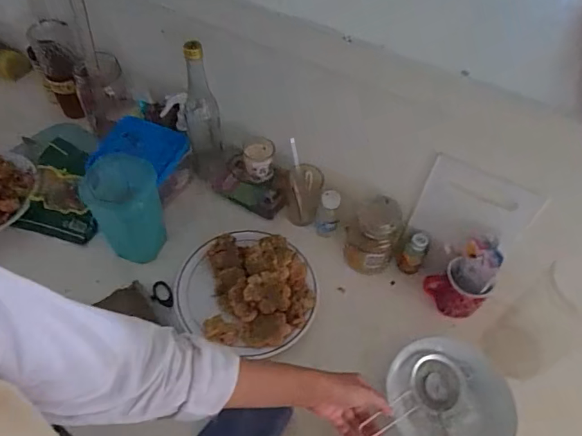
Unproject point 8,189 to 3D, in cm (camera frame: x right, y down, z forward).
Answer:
(-50.0, -5.1, 77.5)

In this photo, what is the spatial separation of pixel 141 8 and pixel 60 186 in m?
0.327

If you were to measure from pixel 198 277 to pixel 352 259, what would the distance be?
25.2 centimetres

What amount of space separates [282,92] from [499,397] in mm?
520

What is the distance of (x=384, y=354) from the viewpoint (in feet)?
2.307

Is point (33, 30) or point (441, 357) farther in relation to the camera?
point (33, 30)

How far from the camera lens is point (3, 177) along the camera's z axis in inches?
30.55

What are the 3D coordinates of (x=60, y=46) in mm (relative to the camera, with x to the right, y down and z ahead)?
(-415, -309, 790)

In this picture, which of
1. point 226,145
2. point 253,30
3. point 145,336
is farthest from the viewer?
point 226,145

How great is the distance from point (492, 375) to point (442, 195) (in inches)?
9.99

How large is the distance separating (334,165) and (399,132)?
0.125 meters

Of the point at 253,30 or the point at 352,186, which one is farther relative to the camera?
the point at 352,186

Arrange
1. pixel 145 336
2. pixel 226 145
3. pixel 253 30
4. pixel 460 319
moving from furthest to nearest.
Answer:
pixel 226 145 → pixel 460 319 → pixel 253 30 → pixel 145 336

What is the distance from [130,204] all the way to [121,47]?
324mm

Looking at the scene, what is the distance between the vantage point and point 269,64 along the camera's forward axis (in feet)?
2.130

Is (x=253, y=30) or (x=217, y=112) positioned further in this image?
(x=217, y=112)

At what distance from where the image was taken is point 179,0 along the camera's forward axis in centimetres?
63.3

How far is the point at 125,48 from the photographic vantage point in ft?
2.569

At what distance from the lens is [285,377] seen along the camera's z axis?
50.4 cm

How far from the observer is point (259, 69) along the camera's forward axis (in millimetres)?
664

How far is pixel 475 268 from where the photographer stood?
2.225 ft

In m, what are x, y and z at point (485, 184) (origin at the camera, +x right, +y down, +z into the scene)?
(0.252, -0.044, 0.607)

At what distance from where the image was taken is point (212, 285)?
71.7 cm
